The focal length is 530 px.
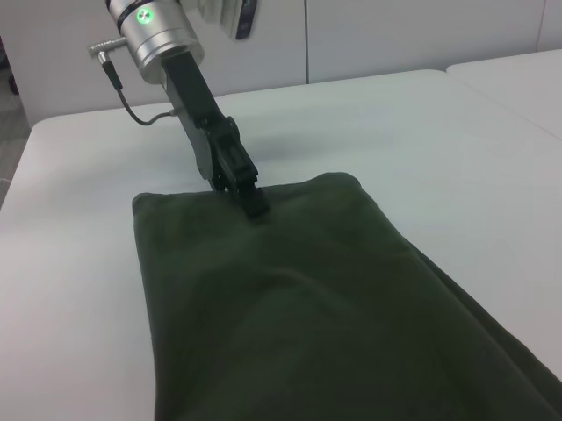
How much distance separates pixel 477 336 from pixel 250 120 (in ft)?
1.454

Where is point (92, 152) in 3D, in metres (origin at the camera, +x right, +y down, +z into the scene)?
(-0.230, -0.071, 0.637)

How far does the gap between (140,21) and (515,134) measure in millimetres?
421

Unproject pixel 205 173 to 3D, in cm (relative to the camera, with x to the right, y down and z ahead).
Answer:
(-8.1, -3.9, 53.2)

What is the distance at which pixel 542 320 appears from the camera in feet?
1.172

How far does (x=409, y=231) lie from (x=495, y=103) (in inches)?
12.96

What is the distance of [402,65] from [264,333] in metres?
0.611

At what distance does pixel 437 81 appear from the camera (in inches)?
30.93

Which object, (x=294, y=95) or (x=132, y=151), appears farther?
(x=294, y=95)

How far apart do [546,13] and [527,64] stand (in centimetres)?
10.6

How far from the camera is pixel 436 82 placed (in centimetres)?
78.2

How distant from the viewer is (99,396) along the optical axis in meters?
0.328

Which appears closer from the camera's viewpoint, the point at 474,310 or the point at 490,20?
the point at 474,310

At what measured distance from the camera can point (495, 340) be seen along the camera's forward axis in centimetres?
34.1

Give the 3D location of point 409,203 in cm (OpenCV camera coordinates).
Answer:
(11.6, -0.8, 49.9)

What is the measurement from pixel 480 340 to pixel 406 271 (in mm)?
77

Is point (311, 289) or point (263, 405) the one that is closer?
point (263, 405)

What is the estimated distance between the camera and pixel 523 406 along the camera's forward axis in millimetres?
299

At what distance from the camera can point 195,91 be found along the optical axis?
0.493 m

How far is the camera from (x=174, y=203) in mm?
503

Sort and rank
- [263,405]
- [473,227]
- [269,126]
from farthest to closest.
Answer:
[269,126] > [473,227] > [263,405]

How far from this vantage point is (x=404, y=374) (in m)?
0.323

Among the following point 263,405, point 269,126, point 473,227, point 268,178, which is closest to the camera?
point 263,405
